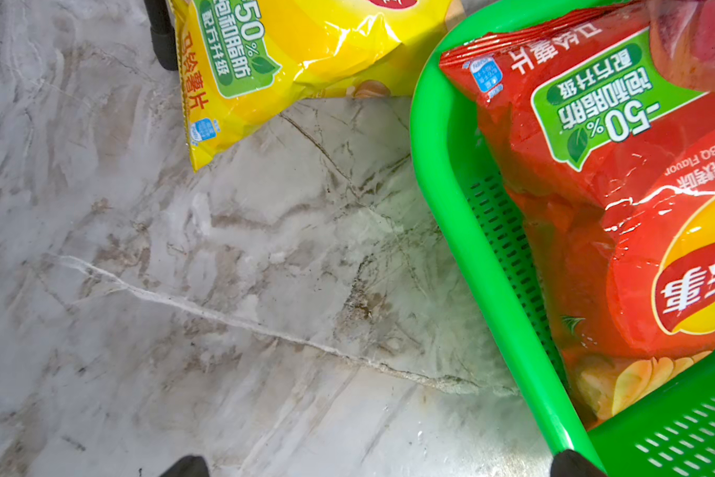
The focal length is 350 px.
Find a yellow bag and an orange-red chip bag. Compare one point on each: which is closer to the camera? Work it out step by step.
Yellow bag: pixel (302, 19), depth ≈ 18.6 cm
Orange-red chip bag: pixel (666, 111), depth ≈ 15.9 cm
Comparison: 15.9 < 18.6
Closer to the camera: orange-red chip bag
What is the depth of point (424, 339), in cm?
23.8
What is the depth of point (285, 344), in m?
0.23
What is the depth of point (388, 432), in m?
0.23
